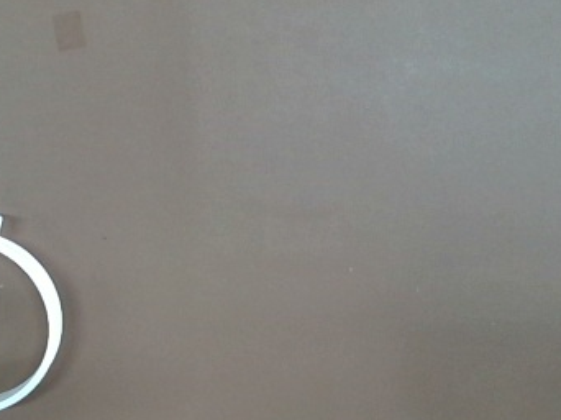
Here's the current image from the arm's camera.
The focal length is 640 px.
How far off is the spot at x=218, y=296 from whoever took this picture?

55.9 cm

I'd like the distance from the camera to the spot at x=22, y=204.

52.4 cm

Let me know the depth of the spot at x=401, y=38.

56.7 cm

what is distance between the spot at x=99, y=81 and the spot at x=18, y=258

16.5 cm

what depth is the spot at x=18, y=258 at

51.7 cm

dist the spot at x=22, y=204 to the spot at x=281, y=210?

22.4 cm

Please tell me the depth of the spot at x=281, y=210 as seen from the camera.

56.2 cm

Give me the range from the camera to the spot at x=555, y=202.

60.2 cm

